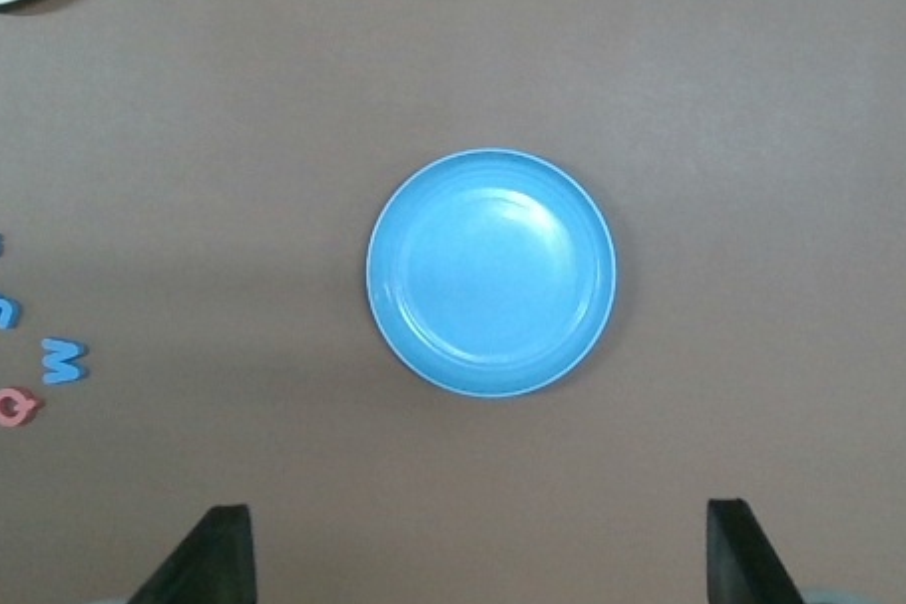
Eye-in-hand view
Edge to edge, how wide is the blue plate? 0.199 metres
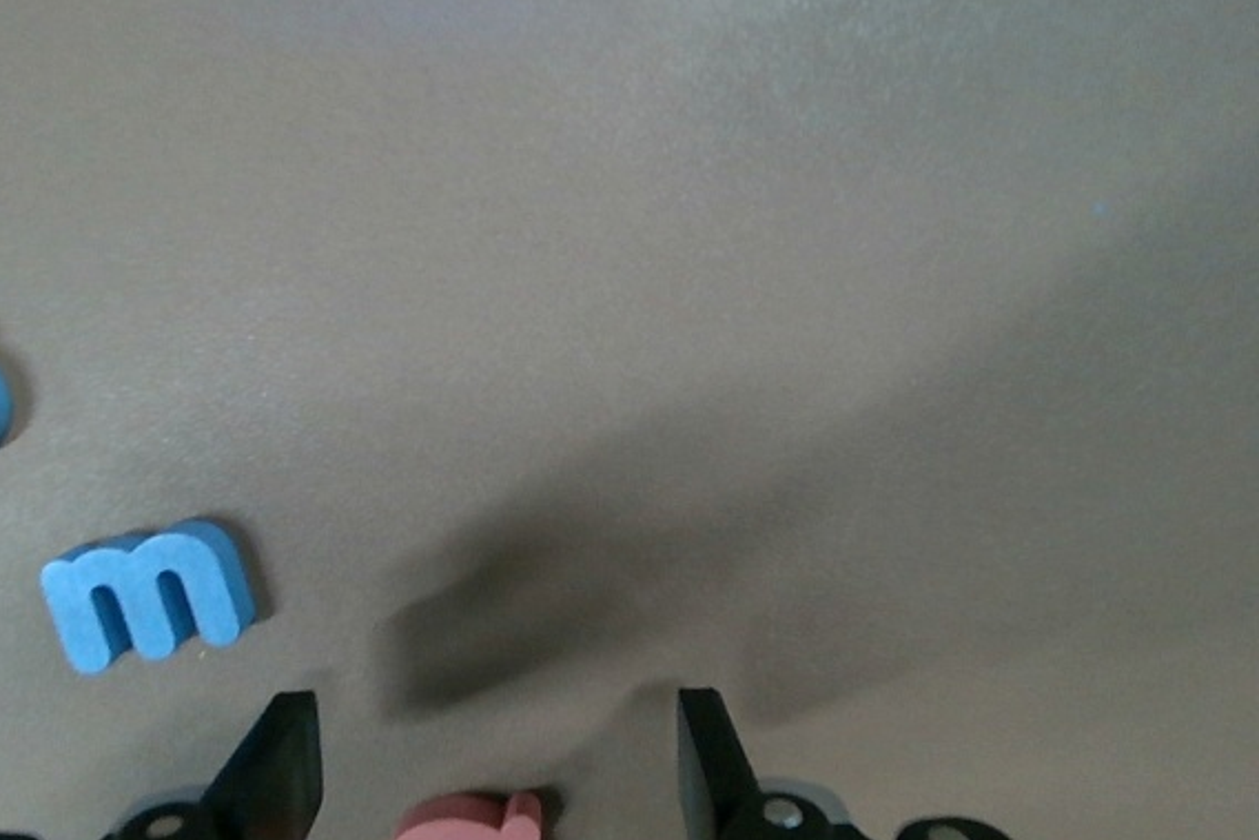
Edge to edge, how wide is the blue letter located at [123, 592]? 0.024 metres
